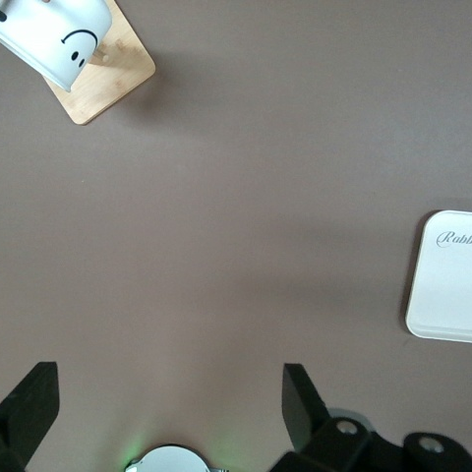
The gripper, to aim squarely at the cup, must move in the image up.
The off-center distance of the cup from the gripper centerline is 114mm left.
